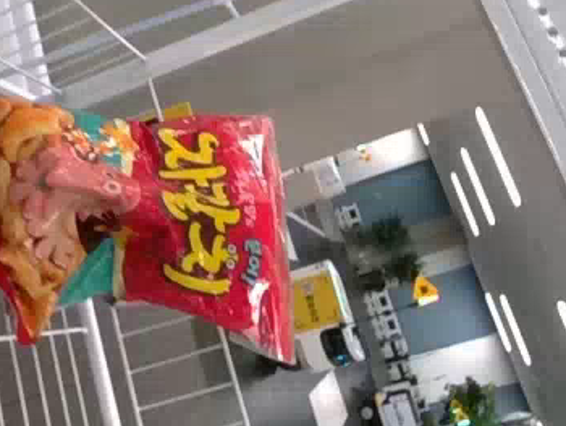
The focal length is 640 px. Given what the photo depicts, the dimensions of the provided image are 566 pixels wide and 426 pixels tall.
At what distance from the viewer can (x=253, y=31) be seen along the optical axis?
479 mm

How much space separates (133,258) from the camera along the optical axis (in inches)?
15.17

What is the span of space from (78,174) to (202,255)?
0.285ft

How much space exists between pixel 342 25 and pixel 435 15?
21.0 cm

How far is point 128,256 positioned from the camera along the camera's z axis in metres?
0.39

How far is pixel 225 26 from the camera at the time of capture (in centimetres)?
47.7

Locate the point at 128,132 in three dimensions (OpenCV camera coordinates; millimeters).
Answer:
(-104, -54, 414)

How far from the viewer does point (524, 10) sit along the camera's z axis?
0.44 m

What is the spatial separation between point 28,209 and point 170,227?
0.08m

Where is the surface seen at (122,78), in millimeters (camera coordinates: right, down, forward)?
(-128, -107, 488)

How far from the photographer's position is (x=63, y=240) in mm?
358

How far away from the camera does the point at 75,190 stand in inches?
13.77

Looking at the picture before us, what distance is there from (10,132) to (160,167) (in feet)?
0.32

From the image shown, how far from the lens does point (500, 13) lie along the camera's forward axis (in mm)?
446

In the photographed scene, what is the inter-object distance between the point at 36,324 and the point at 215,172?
0.15m

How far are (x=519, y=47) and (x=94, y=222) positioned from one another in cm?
30.3

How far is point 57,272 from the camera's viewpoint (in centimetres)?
35.4

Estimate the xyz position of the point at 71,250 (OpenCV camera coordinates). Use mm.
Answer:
(-122, 22, 358)
